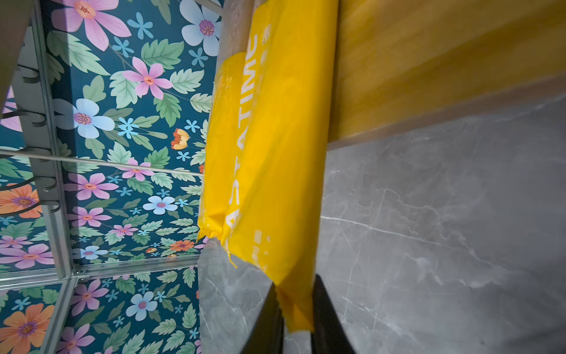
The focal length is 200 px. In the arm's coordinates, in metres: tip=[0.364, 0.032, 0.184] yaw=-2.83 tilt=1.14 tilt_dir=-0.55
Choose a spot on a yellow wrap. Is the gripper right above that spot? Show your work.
Yellow wrap: pixel (268, 130)
Spot straight below the gripper: (440, 258)
Offset right in the image ~ 0.002 m
Offset up in the image ~ 0.070 m
Image right, in the arm's axes = (cos(yaw), sin(yaw)) = (cos(-2.83), sin(-2.83)) = (-0.952, -0.307)
Image up, in the arm's axes = (-sin(yaw), cos(yaw)) = (0.307, -0.952)
Move = offset right * image right + offset up * image up = 0.002 * (-0.952, -0.307) + 0.070 * (0.307, -0.952) = (0.020, -0.067) m
Goal = tip + move = (0.364, 0.032) + (0.020, -0.067) = (0.384, -0.035) m
Length of the move = sqrt(0.020**2 + (-0.067)**2) = 0.070 m
Lined up (within 0.02 m)? 0.070 >= 0.02, so no
